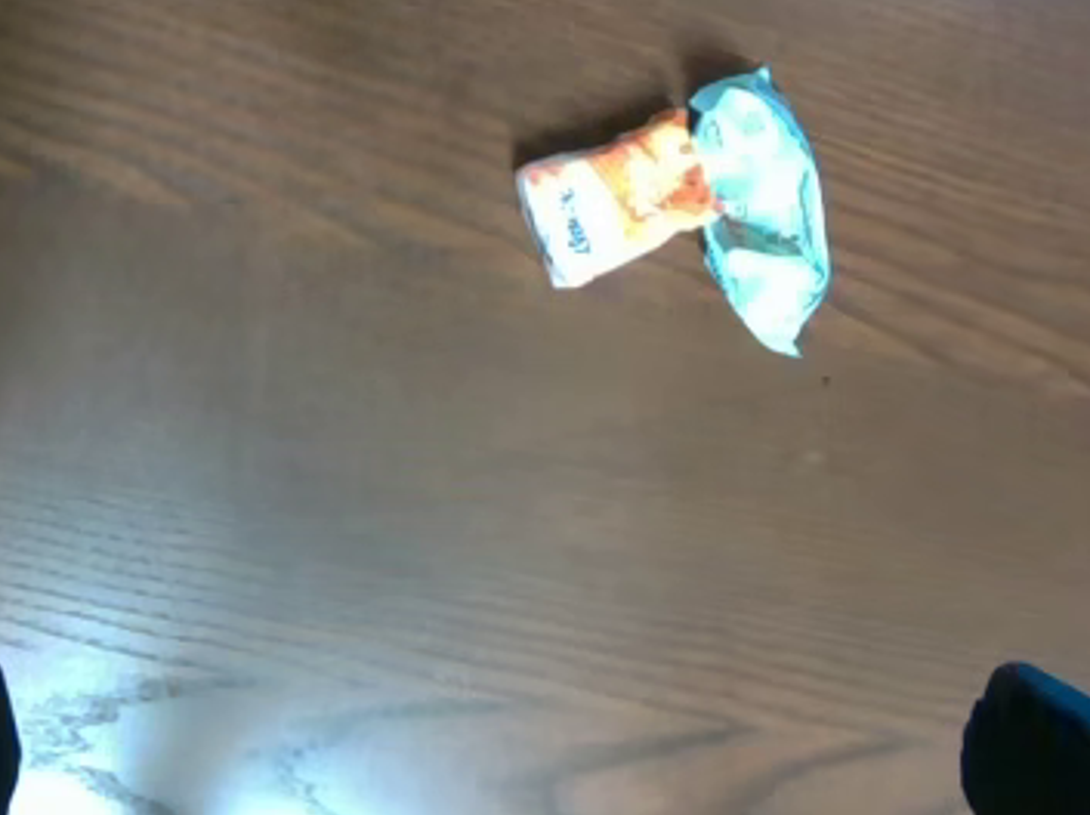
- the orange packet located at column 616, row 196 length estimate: 2.8 inches.
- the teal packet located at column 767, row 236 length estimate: 4.7 inches.
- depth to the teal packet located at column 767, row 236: 16.3 inches.
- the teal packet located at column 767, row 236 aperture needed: 1.7 inches.
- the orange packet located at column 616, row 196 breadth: 1.7 inches.
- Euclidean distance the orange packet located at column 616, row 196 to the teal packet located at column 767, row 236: 2.7 inches.
